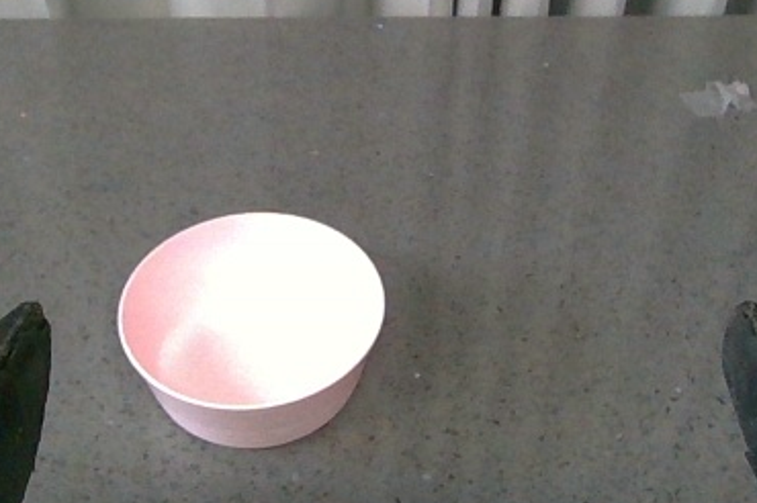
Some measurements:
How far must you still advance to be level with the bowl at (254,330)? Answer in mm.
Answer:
Approximately 236 millimetres.
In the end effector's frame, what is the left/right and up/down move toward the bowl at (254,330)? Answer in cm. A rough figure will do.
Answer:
Left 4 centimetres / down 22 centimetres.
